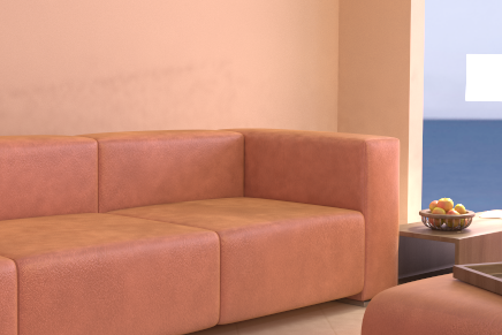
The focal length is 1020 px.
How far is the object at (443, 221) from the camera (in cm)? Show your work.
Edge pixels: (419, 214), (474, 217)
True size: about 23.0 cm
Apparent size = sqrt((474 - 419)^2 + (217 - 214)^2) = 55 px
Depth = focal length * true size / apparent size = 1020 * 23.0 / 55 = 426.5 cm
